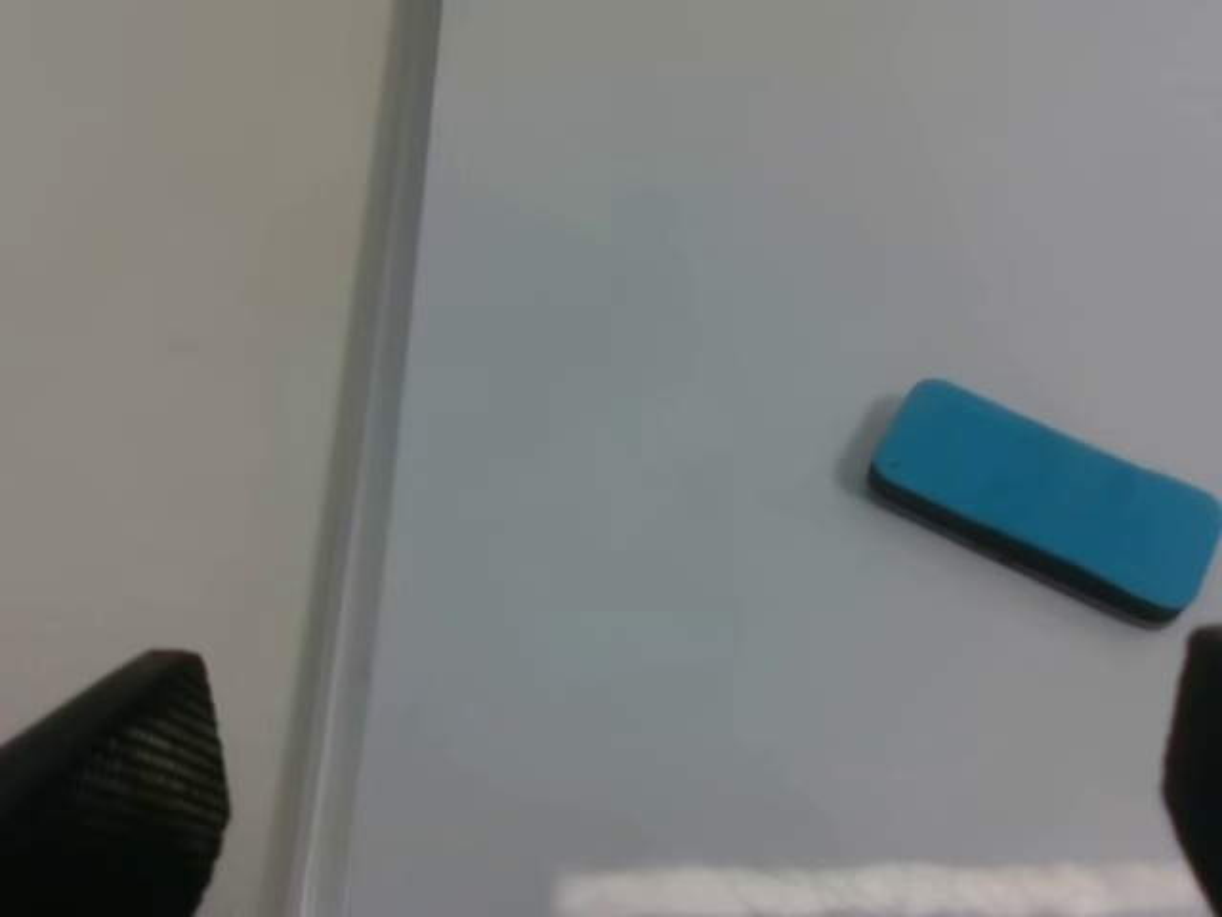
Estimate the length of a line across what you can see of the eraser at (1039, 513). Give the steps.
Physical span ~ 5.0 cm
Endpoints: (1016, 569), (1071, 439)
Apparent span = sqrt((1071 - 1016)**2 + (569 - 439)**2) = 141 px
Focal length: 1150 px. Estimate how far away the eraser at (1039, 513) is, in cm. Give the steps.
Distance from the camera = focal length * physical span / apparent span = 1150 * 5.0 / 141 = 40.8 cm
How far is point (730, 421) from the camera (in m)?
0.455
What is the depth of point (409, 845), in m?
0.376
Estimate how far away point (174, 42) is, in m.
0.512
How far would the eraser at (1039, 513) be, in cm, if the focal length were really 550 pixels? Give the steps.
Distance from the camera = focal length * physical span / apparent span = 550 * 5.0 / 141 = 19.5 cm
